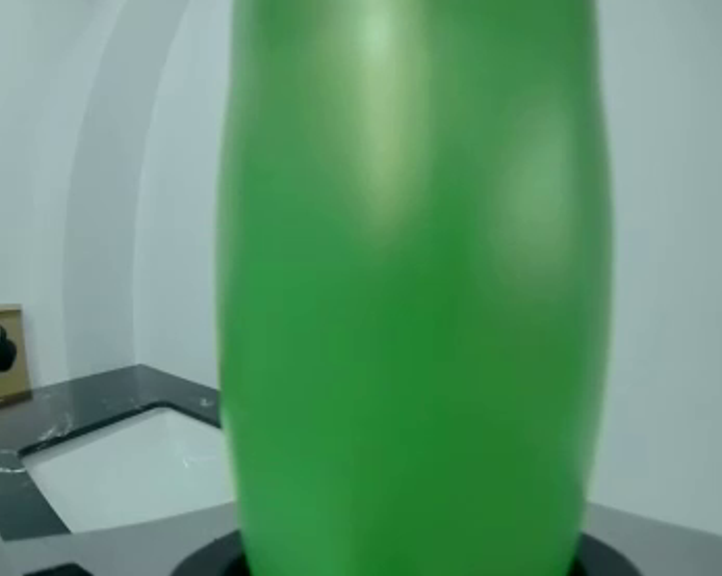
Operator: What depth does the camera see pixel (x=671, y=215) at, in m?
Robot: 0.347m
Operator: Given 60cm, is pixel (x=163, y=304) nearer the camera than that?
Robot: no
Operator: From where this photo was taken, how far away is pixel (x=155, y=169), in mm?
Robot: 783mm
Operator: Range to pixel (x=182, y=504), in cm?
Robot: 32.9cm
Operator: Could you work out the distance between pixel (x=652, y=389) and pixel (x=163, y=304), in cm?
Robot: 105.2cm
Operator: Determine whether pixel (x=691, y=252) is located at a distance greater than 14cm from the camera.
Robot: yes
